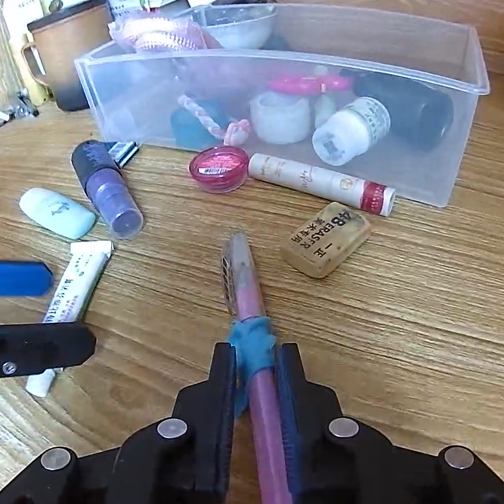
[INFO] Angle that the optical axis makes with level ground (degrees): 46
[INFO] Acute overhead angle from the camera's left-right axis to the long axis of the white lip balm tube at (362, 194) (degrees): 32
